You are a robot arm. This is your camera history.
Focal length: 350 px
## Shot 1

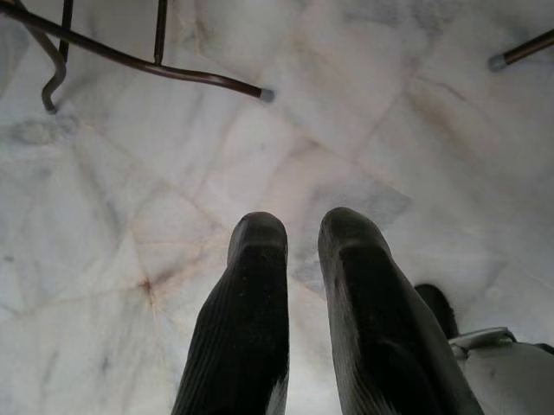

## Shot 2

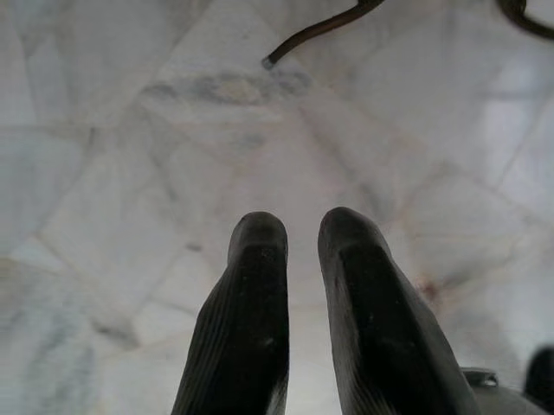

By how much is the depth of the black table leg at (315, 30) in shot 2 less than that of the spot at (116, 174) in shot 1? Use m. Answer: 0.186
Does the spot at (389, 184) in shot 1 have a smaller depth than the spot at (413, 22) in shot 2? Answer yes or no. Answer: yes
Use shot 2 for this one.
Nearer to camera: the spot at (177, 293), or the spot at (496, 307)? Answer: spot at (496, 307)
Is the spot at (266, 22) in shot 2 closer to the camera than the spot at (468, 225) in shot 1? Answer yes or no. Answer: no
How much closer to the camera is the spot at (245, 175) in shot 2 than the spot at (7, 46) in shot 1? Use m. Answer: 0.302
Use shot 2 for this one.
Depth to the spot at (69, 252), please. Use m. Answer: 0.792
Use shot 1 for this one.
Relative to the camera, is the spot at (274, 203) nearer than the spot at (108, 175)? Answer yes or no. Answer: yes
